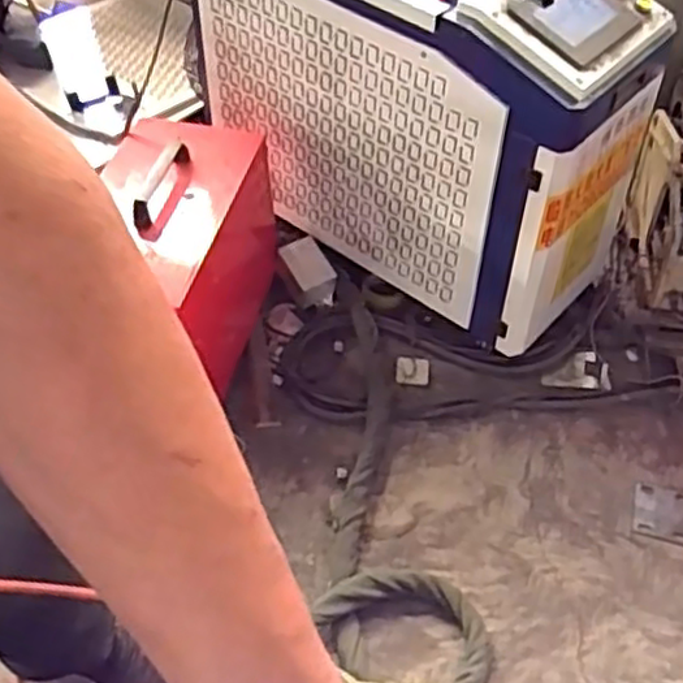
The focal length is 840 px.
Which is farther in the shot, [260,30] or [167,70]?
[167,70]

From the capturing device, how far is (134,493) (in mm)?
324

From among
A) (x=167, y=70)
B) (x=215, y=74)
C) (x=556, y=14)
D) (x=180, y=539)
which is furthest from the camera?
(x=167, y=70)

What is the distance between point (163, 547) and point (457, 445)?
50.42 inches

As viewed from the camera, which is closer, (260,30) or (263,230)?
(260,30)

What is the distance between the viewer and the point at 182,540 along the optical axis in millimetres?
339

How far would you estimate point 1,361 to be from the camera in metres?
0.307

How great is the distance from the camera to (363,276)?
1798 mm

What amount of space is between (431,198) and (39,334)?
1272mm

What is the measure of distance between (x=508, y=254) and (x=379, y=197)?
0.927 feet

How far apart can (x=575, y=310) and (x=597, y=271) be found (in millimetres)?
177

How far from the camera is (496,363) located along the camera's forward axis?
1.694 meters

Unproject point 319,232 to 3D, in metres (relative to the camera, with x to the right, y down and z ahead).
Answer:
(-0.044, -0.236, 1.806)

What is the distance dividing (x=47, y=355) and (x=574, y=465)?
4.515 ft

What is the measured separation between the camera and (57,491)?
1.086ft

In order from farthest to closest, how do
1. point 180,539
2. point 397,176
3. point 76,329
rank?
point 397,176 → point 180,539 → point 76,329

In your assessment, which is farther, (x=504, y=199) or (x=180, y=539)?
(x=504, y=199)

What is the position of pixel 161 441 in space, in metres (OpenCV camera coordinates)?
(-0.065, 0.036, 0.320)

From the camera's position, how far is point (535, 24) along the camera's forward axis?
1265 millimetres

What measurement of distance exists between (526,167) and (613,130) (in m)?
0.190

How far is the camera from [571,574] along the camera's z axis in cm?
142.3

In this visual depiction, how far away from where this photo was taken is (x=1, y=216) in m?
0.280

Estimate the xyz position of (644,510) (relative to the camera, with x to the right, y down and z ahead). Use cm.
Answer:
(55.1, 30.6, 149.8)
